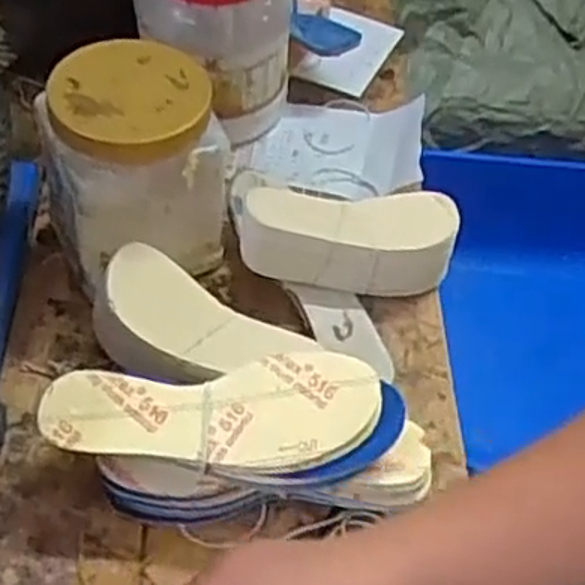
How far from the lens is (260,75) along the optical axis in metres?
0.82

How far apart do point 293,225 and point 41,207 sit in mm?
238

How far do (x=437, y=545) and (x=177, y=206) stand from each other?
36.1cm

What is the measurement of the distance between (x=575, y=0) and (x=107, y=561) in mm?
1310

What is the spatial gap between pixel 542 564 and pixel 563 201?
47.46 inches

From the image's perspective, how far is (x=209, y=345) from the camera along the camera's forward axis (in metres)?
0.66

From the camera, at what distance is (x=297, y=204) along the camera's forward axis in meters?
0.73

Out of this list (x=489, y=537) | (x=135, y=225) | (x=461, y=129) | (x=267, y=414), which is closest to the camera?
(x=489, y=537)

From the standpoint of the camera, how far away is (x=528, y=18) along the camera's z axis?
1.50 meters

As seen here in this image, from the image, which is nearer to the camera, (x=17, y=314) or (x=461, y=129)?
(x=17, y=314)

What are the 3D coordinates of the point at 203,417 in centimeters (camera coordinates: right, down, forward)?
(-5.8, 8.1, 60.1)

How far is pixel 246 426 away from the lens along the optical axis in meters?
0.59

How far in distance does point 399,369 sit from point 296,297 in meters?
0.10

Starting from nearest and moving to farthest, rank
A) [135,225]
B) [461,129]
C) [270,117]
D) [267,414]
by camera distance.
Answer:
1. [267,414]
2. [135,225]
3. [270,117]
4. [461,129]

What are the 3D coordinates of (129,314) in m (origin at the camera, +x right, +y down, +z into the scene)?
(-0.116, 0.015, 0.650)

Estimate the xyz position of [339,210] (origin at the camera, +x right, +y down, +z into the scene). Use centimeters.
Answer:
(3.8, -6.7, 74.3)

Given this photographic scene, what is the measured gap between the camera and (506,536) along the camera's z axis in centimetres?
41.2

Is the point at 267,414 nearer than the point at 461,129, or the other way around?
the point at 267,414

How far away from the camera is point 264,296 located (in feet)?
2.51

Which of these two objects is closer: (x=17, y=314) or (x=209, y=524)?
(x=209, y=524)

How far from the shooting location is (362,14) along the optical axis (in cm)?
103.1

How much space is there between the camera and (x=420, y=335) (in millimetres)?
758

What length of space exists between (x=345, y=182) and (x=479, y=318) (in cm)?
74.7
